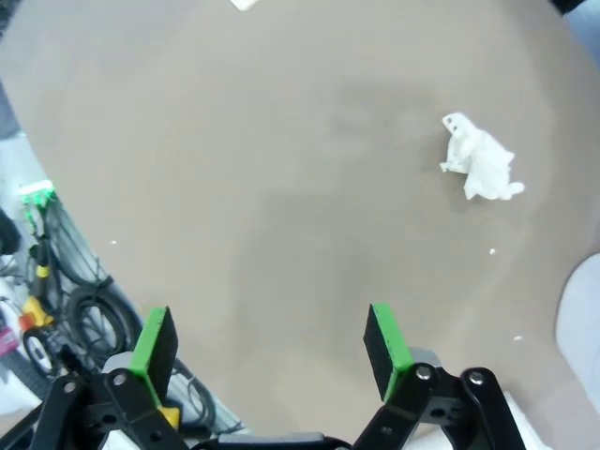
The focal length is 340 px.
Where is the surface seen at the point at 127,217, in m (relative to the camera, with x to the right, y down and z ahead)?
(-0.206, -0.018, 0.372)

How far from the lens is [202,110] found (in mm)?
318

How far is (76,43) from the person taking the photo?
33.3 cm

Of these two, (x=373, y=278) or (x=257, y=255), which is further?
(x=257, y=255)

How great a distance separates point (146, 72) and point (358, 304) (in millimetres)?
336

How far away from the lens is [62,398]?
73mm

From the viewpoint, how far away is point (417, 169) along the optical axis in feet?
0.94

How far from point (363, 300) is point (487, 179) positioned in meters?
0.16

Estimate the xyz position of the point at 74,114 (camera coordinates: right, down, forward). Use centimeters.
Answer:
(-29.5, -15.4, 35.7)

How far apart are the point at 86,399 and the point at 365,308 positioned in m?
0.28

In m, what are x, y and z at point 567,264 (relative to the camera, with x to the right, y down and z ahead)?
(0.269, 0.032, 0.268)

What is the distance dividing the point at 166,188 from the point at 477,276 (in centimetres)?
33.1

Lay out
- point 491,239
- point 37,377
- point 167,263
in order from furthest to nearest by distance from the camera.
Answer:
1. point 37,377
2. point 167,263
3. point 491,239

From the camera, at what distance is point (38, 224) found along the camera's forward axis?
0.56 meters

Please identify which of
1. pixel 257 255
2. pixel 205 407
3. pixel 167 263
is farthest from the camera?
pixel 205 407

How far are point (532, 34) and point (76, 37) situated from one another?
0.53 meters

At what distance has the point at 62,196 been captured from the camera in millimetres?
394

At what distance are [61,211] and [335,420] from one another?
2.062ft

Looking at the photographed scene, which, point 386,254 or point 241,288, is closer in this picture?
point 386,254

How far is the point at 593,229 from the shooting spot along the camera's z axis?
0.25 metres

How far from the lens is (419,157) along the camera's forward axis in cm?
28.2

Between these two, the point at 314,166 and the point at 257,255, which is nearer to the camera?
the point at 314,166

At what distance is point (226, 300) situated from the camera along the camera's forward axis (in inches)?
14.39
